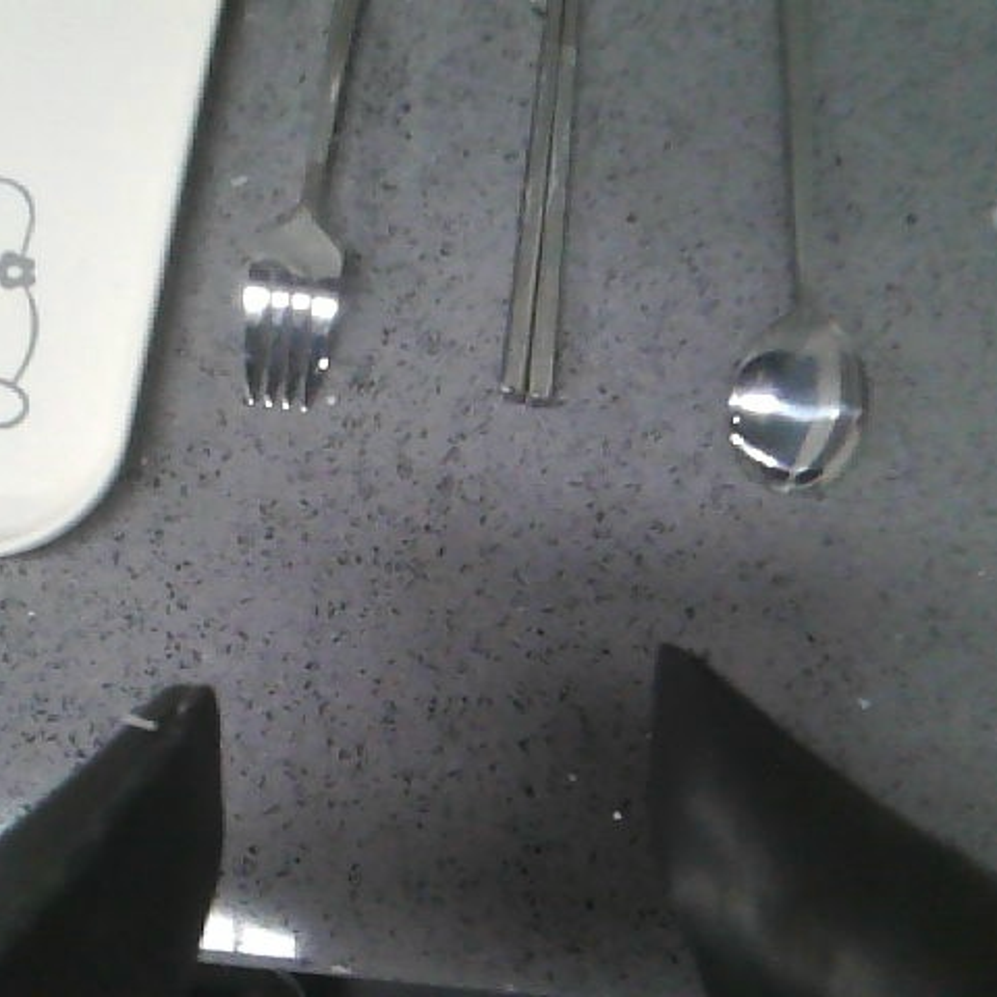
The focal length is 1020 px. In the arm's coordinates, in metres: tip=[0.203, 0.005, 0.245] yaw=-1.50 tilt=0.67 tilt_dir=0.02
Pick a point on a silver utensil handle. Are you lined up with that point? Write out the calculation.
Silver utensil handle: pixel (316, 171)
Spot straight below the gripper: (427, 782)
Offset right in the image: about -0.027 m
Offset up in the image: about 0.164 m
Image right, in the arm's axes = (cos(yaw), sin(yaw)) = (cos(-1.50), sin(-1.50)) = (0.071, -0.997)
Image up, in the arm's axes = (-sin(yaw), cos(yaw)) = (0.997, 0.071)
Move = offset right * image right + offset up * image up = -0.027 * (0.071, -0.997) + 0.164 * (0.997, 0.071) = (0.162, 0.039) m
Target = tip + move = (0.203, 0.005) + (0.162, 0.039) = (0.365, 0.044) m
Length of the move = sqrt(0.162^2 + 0.039^2) = 0.167 m
Lined up (within 0.02 m)? 0.167 >= 0.02, so no
